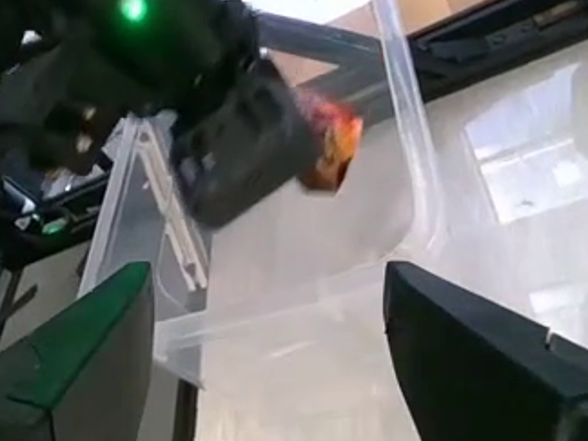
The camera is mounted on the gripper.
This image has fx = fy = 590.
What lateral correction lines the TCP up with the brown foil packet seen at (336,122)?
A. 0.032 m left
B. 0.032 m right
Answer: B
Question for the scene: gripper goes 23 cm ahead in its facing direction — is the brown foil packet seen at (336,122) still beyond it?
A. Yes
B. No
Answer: B
